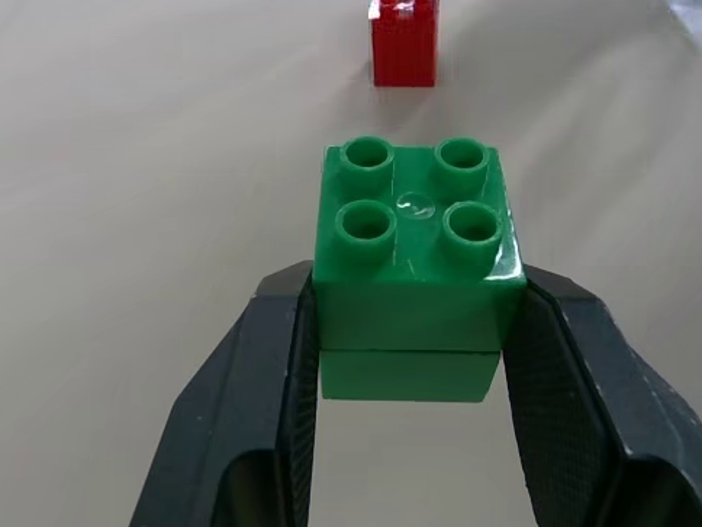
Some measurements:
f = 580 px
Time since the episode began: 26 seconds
Distance of the point at column 634, row 54 from the lens in millimeters? Answer in JSON.
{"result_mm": 289}
Quick one: depth of the green cube at column 412, row 293 in millimeters? Answer in JSON.
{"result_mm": 89}
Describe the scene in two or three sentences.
A black two-fingered gripper has a green toy brick with round studs between its jaws. Beyond it, a red block sits near the top edge of the view. The background is a plain, pale surface.
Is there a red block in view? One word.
Yes
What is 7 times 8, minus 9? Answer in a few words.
47
Depth to the point at column 485, row 2, please. (Unit: millimeters) Answer in JSON.
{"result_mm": 335}
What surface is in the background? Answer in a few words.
A plain, pale surface
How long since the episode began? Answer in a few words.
26 seconds
